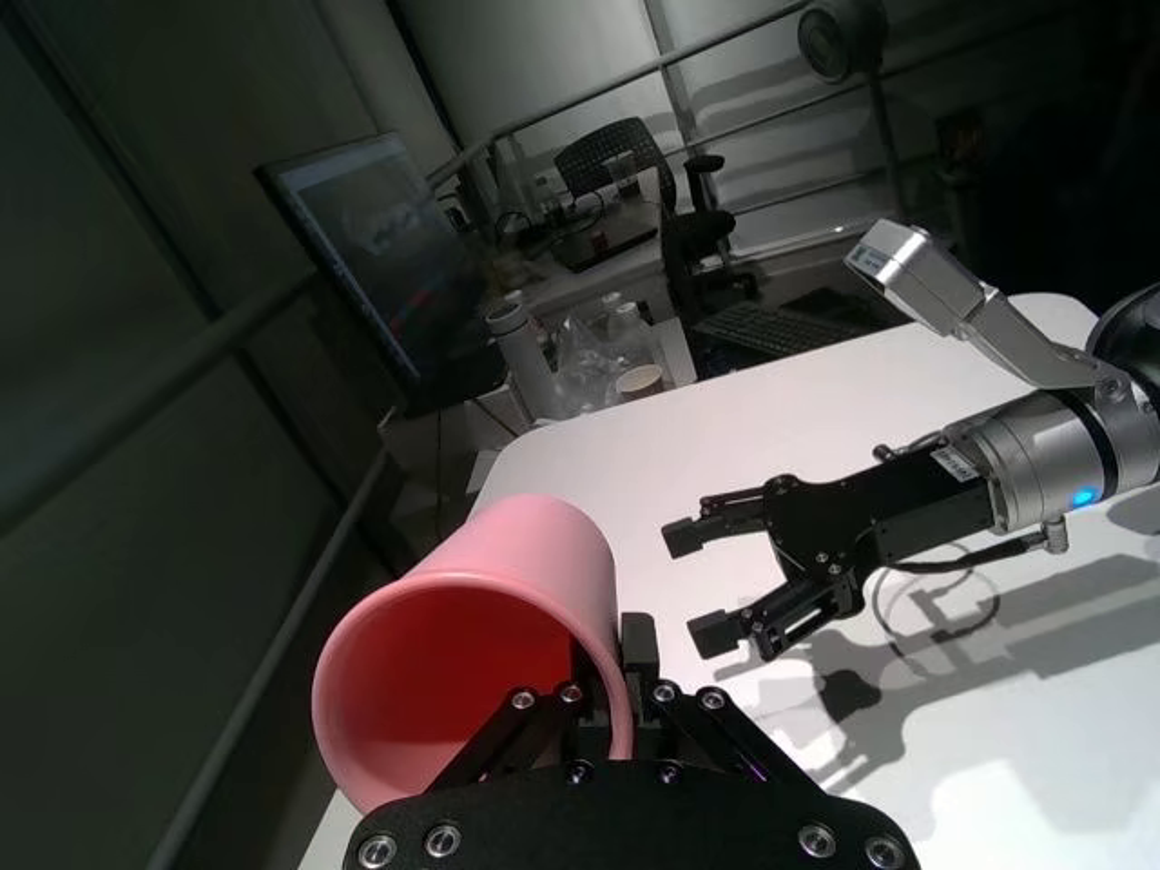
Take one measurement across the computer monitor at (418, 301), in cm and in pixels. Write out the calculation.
Actual size ≈ 45.9 cm
Opposite edges: (324, 150), (477, 395)
Size in pixels = sqrt((477 - 324)^2 + (395 - 150)^2) = 289 px
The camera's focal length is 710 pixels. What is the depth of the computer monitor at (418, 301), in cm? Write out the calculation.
Depth = focal length * actual size / size in pixels = 710 * 45.9 / 289 = 112.8 cm
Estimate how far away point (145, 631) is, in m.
0.95
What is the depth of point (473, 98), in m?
3.05
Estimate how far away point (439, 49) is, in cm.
295.1
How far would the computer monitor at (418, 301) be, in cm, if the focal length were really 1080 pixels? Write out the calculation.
Depth = focal length * actual size / size in pixels = 1080 * 45.9 / 289 = 171.5 cm
